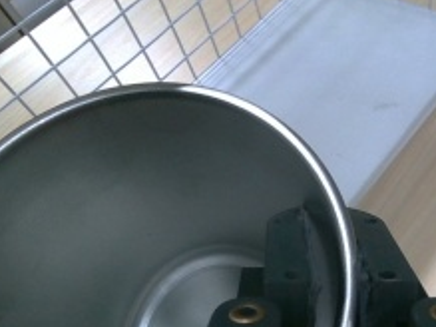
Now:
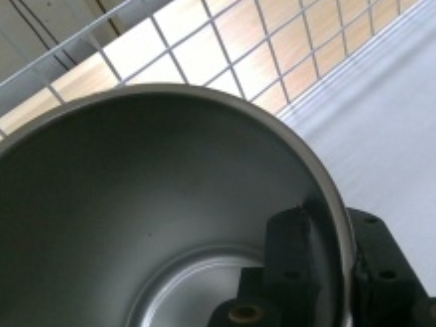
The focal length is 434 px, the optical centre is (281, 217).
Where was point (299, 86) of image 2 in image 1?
[203, 64]
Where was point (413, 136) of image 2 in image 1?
[294, 96]
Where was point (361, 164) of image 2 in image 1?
hidden
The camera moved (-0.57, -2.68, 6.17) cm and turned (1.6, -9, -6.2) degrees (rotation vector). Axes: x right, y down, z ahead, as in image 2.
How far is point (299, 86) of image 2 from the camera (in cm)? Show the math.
Match in image 1: (203, 64)
Lens distortion: small
Without the rotation = (203, 64) rotated by (-1.6, 9, 6.2) degrees = (288, 76)
Parallax in x = 288 - 299 = -11 px
Pixels from centre = 288 - 281 = 7 px
Depth = (focal length · move right - pixels from centre · move ahead) / parallax = (434 · (-0.57) - 7 · 6.17) / (-11) = (-247.38 - 43.19) / (-11) = -290.57 / (-11) = 26.4 cm
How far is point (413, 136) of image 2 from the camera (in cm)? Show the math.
Match in image 1: (294, 96)
Lens distortion: small
Without the rotation = (294, 96) rotated by (-1.6, 9, 6.2) degrees = (375, 113)
Parallax in x = 375 - 413 = -38 px
Pixels from centre = 375 - 281 = 94 px
Depth = (focal length · move right - pixels from centre · move ahead) / parallax = (434 · (-0.57) - 94 · 6.17) / (-38) = (-247.38 - 579.98) / (-38) = -827.36 / (-38) = 21.8 cm
